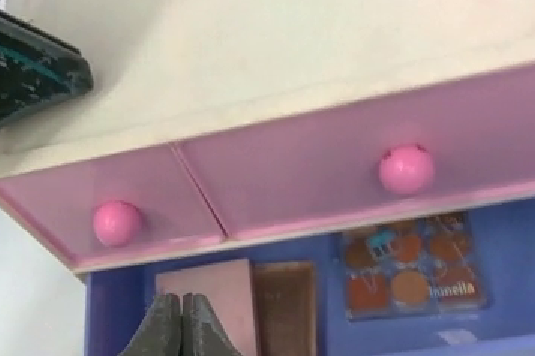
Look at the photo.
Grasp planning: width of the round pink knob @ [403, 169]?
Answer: 0.019 m
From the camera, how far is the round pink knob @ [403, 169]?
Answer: 0.228 m
